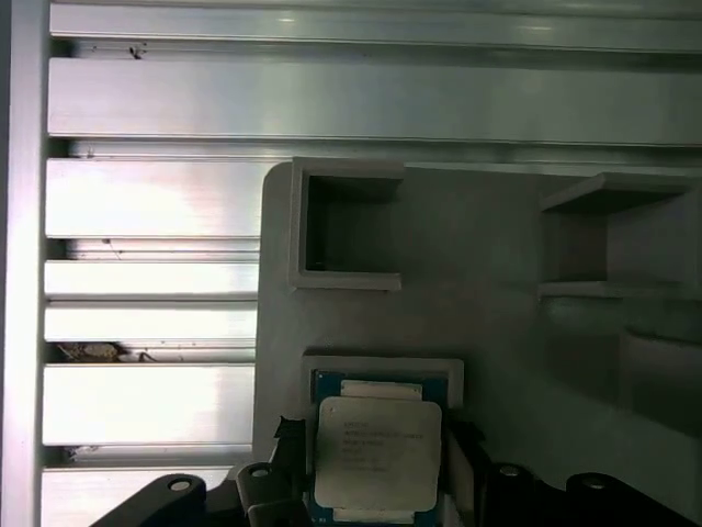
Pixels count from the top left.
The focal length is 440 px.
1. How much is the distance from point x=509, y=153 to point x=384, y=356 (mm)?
~97 millimetres
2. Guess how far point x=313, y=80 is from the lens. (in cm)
Its depth is about 17.3 centimetres.
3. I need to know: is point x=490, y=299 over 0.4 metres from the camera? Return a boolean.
False
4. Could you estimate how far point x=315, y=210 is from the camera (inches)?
About 6.0 inches.
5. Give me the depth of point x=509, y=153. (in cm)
Its depth is about 17.7 centimetres.
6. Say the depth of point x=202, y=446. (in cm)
16.8 centimetres from the camera.
